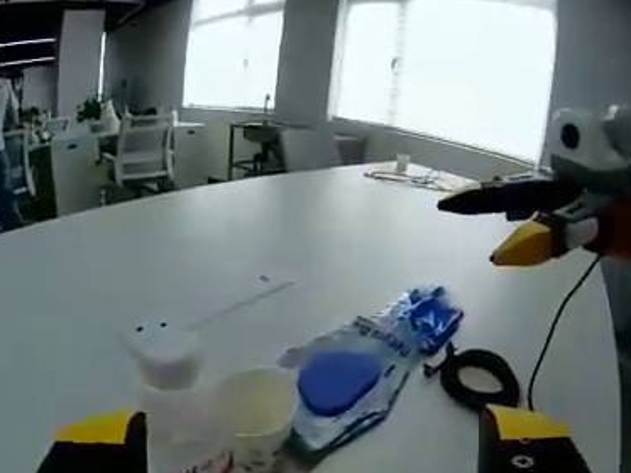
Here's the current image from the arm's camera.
- How far away does pixel 186,257 sit from the point where this was shot? Reply in plain English.
- Close to 2.1 ft.
- Pixel 345,5 — depth? Reply in plain English.
- 8.3 ft or so.
- From the camera, how far is pixel 313,102? Reply in plain English.
- It's 9.6 ft away.
- How far away does pixel 266,75 sit from the point where this was shot? Reply in plain English.
- Looks like 10.7 ft.
- In this image, which is closer: pixel 411,161 or pixel 344,453? Reply in plain English.
- Pixel 344,453 is the nearer one.
